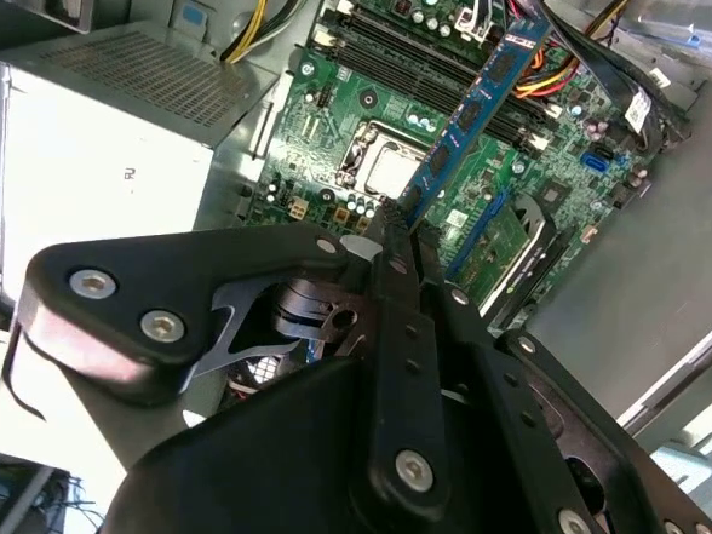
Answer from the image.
> How far is the green motherboard seen at (344, 153) from me, looking through this camera (cm)?
~33.1cm
> How much depth separates the spot at pixel (306, 380) from the spot at pixel (229, 160) (cm)?
~16.0cm
> what's the real distance the green motherboard seen at (344, 153) to the spot at pixel (229, 160)
[cm]
~11.0cm
> Any idea how far the spot at pixel (306, 380) is from the spot at pixel (75, 518) (cm)?
~228.2cm
> Say how far the spot at pixel (118, 309) is from the spot at pixel (15, 212). [cm]
~17.6cm
> Which one is less deep in the scene, the spot at pixel (15, 212) or the spot at pixel (459, 420)?
The spot at pixel (459, 420)
